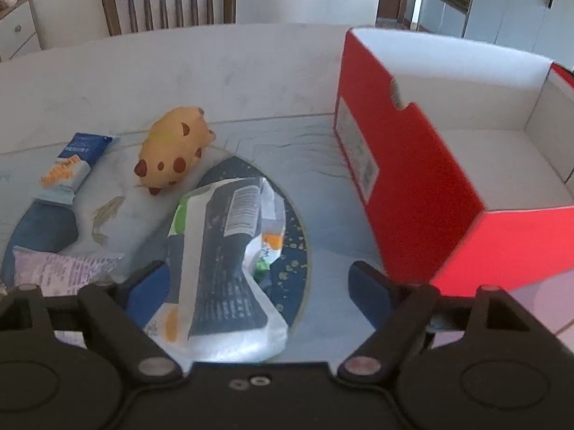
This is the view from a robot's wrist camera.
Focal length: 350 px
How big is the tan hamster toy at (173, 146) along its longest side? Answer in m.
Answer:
0.075
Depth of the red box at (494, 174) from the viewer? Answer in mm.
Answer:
305
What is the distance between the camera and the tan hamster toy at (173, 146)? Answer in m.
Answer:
0.267
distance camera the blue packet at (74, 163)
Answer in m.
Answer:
0.288
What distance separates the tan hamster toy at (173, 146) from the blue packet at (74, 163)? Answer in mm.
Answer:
105
